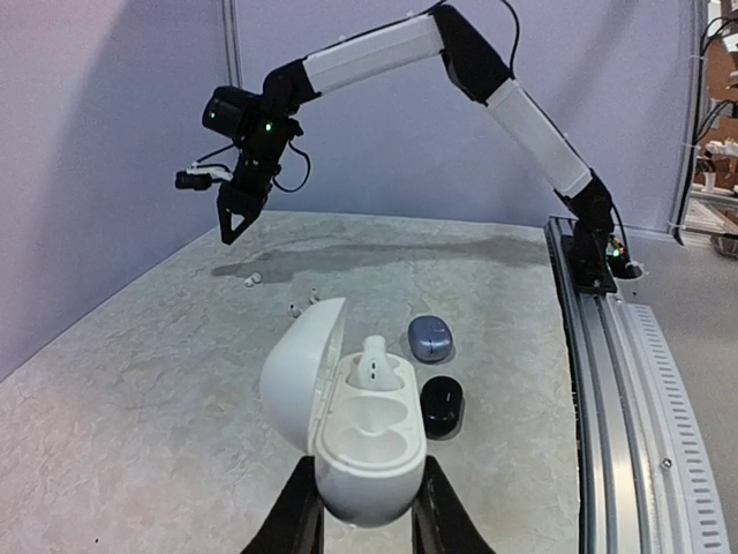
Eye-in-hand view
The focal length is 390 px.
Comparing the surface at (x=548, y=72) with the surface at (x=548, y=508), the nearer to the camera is the surface at (x=548, y=508).
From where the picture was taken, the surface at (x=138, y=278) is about 64.3 centimetres away.
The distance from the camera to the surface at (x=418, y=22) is 41.6 centimetres.
